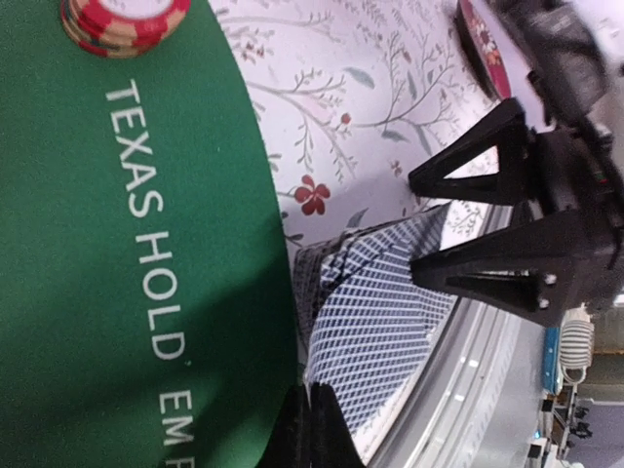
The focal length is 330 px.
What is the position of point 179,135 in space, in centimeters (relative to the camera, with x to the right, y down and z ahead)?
(-4.1, -3.0, 9.8)

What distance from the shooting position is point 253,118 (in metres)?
0.12

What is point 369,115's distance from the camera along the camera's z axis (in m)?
0.17

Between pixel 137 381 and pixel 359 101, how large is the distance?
0.16 m

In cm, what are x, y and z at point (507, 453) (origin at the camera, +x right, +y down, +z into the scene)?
(27.3, 31.0, 33.0)

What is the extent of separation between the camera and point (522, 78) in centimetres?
43.8

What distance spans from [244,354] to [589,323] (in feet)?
2.31

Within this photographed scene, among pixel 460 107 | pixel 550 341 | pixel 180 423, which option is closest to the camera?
pixel 180 423

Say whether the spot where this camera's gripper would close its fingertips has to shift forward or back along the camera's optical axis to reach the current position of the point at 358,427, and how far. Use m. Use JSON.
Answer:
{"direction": "forward", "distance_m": 0.022}

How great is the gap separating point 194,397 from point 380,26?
234 millimetres

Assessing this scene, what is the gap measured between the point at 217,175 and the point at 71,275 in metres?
0.06

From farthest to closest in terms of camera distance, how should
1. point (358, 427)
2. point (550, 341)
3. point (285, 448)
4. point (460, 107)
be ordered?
point (550, 341) > point (460, 107) > point (358, 427) > point (285, 448)

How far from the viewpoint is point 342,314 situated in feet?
0.36

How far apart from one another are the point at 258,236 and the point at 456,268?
8.2cm

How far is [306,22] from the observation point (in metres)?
0.15

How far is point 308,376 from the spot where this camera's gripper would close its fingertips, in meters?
0.007

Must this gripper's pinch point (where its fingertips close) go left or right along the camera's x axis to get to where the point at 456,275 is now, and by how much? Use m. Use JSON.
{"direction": "right", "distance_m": 0.063}

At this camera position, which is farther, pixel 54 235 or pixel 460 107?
pixel 460 107

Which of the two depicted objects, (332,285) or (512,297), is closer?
(332,285)

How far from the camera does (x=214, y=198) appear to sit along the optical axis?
0.10 metres

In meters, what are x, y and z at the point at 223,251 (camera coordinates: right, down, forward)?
(-0.028, 0.007, 0.105)

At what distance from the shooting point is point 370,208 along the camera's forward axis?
161 mm

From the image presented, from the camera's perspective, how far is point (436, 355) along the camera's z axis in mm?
216

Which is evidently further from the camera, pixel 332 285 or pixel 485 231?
pixel 485 231

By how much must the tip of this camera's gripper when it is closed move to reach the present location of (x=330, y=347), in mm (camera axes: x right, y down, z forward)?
(6, -13, 11)

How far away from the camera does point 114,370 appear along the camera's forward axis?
0.250ft
